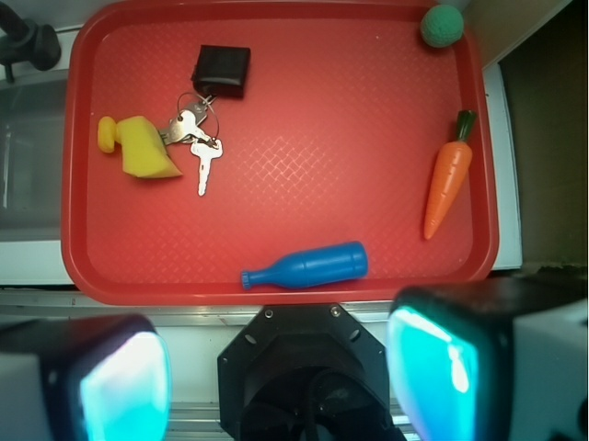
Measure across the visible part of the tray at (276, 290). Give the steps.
Real size ≈ 42.8 cm
Opposite edges: (64, 152), (491, 152)
Size in pixels = 491 - 64 = 427 px
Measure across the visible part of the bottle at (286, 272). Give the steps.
Real size ≈ 11.6 cm
Opposite edges: (242, 280), (367, 258)
Size in pixels = sqrt((367 - 242)^2 + (280 - 258)^2) = 127 px
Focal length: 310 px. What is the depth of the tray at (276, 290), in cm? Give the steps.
Distance = focal length * real size / size in pixels = 310 * 42.8 / 427 = 31.1 cm
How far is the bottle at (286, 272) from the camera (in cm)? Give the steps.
Distance = focal length * real size / size in pixels = 310 * 11.6 / 127 = 28.3 cm
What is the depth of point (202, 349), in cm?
29.9
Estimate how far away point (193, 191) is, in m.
0.31
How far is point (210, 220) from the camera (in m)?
0.30
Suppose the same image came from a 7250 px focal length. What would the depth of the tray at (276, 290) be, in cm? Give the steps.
Distance = focal length * real size / size in pixels = 7250 * 42.8 / 427 = 726.7 cm
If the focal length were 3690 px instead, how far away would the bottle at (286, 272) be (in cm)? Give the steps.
Distance = focal length * real size / size in pixels = 3690 * 11.6 / 127 = 337.0 cm
